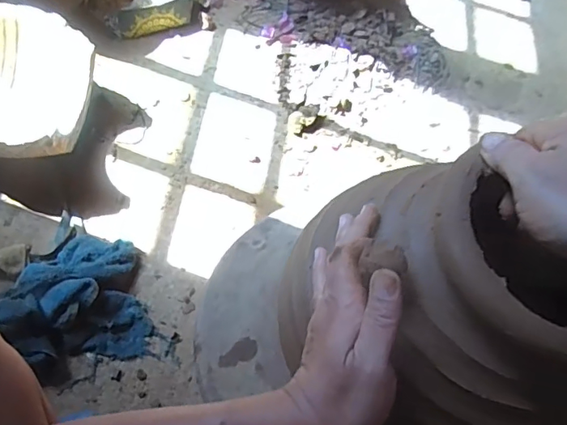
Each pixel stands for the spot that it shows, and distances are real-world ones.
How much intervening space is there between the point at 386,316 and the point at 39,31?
2.940ft

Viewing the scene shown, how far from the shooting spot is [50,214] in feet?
2.897

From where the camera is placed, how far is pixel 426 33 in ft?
4.508

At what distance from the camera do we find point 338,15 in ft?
4.254

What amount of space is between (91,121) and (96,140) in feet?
0.155

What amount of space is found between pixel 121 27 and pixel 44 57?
0.798 feet

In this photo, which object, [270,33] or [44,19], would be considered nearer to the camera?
[44,19]

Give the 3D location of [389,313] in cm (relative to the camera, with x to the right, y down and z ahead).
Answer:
(6.4, 6.5, 33.6)

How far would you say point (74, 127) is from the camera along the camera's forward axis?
0.925 meters

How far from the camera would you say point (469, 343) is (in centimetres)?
38.0

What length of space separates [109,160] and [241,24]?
0.501 metres

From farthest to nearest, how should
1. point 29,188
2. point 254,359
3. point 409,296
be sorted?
point 29,188
point 254,359
point 409,296

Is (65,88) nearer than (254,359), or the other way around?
(254,359)

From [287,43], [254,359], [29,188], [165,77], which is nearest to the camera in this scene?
[254,359]

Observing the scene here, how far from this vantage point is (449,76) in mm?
1335

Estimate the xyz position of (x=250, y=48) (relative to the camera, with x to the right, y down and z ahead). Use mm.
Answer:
(-86, -382, 1216)

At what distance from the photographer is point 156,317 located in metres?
0.854

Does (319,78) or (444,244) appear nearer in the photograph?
(444,244)

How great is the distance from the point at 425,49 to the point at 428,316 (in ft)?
3.483

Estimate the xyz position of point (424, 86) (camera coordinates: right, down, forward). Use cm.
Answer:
(31.1, -28.9, 128.3)

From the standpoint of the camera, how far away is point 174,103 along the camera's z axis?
108.7cm

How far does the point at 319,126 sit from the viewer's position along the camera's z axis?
1160 mm

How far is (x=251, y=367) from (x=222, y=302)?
0.087 m
